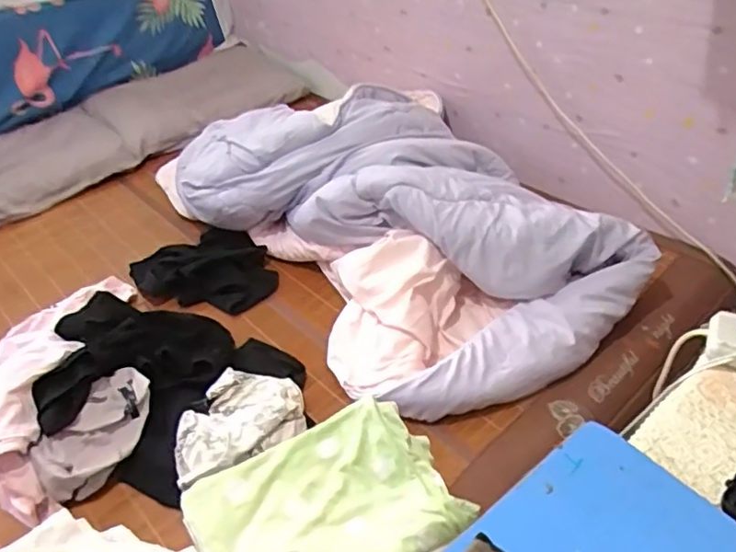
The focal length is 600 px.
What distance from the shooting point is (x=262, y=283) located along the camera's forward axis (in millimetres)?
1419

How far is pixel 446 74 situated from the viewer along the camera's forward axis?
5.701 ft

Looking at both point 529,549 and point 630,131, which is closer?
point 529,549

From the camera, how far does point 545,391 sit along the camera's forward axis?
3.710 feet

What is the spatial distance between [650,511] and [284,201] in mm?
1043

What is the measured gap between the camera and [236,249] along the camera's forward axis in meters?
1.478

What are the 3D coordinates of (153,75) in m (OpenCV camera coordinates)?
(-0.806, -0.750, 2.219)

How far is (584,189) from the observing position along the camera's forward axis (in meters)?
1.480

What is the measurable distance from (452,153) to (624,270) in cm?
47.6

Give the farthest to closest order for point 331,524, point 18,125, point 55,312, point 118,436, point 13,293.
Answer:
point 18,125, point 13,293, point 55,312, point 118,436, point 331,524

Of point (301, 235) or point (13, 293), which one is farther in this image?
point (13, 293)

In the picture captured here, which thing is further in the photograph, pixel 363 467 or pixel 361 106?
pixel 361 106

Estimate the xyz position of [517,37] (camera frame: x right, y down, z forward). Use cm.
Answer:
(36.4, -58.2, 146.0)

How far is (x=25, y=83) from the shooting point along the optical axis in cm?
200.3

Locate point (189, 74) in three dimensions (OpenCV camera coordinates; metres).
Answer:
(-0.642, -0.724, 2.136)

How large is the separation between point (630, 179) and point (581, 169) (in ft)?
0.436

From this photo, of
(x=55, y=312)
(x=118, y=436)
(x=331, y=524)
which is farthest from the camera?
(x=55, y=312)

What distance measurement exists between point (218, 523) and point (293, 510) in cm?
10.1

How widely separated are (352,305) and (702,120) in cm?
81.4

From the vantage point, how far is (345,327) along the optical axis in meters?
1.243

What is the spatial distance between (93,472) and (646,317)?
1.101 m

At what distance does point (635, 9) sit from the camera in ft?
3.953

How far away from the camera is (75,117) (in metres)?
1.963
